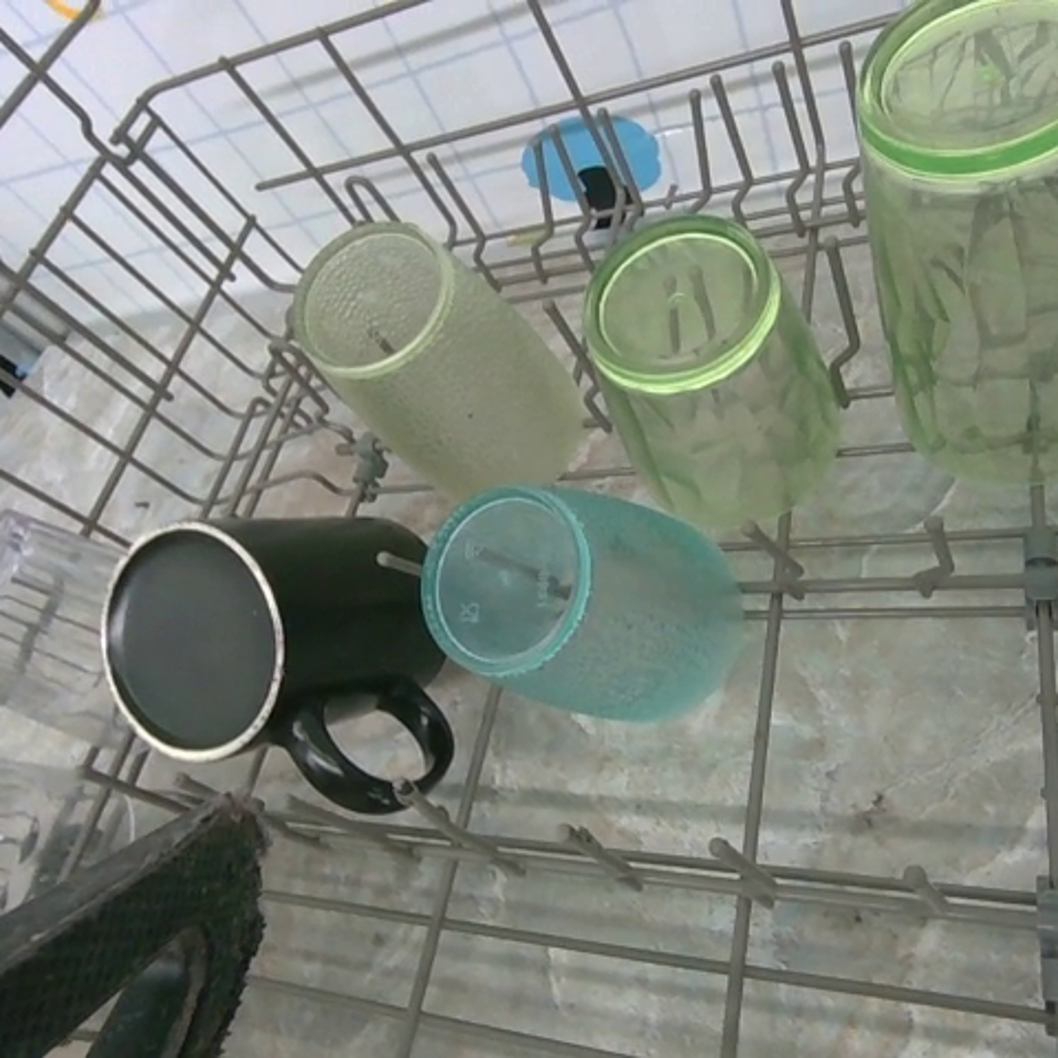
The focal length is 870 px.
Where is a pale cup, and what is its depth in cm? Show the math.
Position in the image: (439, 382)
Edge pixels: (374, 430), (503, 301)
Apparent span = sqrt((503 - 374)^2 + (430 - 301)^2) = 182 px
Real span: about 6.6 cm
Distance = focal length * real span / apparent span = 870 * 6.6 / 182 = 31.5 cm
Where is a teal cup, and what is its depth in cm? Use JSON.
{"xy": [585, 602], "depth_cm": 22.9}
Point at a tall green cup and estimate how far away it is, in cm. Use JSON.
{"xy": [1006, 232], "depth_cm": 19.8}
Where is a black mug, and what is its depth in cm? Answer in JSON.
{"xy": [263, 635], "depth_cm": 27.6}
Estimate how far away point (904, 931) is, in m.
0.273
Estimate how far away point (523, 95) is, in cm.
48.7
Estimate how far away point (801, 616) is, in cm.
32.8
